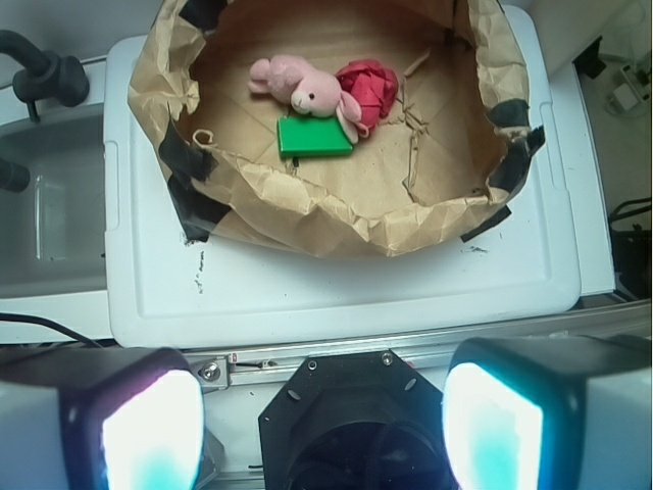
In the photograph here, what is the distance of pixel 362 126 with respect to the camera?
0.302 meters

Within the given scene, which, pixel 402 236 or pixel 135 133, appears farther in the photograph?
pixel 135 133

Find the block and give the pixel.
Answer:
[313,138]

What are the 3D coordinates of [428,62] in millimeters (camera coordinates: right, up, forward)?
(115, 183, 320)

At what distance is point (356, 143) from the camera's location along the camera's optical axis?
31.7 cm

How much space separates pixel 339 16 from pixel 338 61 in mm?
44

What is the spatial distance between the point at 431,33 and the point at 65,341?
482mm

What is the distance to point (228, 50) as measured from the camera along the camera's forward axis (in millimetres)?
326

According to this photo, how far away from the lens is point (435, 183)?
0.313 meters

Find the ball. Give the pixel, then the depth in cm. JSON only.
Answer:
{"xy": [369, 88], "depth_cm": 30.0}

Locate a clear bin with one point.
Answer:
(51, 214)

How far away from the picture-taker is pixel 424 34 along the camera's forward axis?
12.56 inches

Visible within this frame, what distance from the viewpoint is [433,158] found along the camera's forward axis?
0.315m

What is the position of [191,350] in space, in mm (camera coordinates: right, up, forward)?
(-113, -96, 316)

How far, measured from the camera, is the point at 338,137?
0.310m

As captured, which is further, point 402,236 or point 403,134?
point 403,134

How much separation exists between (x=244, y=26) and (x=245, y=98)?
0.070 m

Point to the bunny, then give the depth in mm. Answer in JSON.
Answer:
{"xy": [306, 90], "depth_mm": 292}

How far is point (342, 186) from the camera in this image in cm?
31.6

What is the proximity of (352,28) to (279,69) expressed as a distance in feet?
0.306
